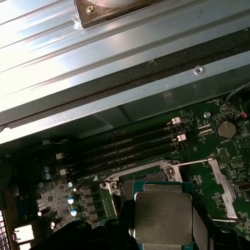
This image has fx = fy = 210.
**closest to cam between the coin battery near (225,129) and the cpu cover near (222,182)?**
That would be the cpu cover.

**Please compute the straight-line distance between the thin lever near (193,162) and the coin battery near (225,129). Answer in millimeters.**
I get 54 millimeters.

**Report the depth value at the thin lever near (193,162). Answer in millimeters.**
About 246 millimeters from the camera.

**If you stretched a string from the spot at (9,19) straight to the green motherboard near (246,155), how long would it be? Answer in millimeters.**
It's about 394 millimeters.

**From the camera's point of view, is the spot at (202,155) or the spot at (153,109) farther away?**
That's the spot at (202,155).

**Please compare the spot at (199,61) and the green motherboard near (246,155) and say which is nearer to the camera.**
It looks like the spot at (199,61) is nearer.

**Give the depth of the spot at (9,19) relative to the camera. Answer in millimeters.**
Close to 324 millimeters.

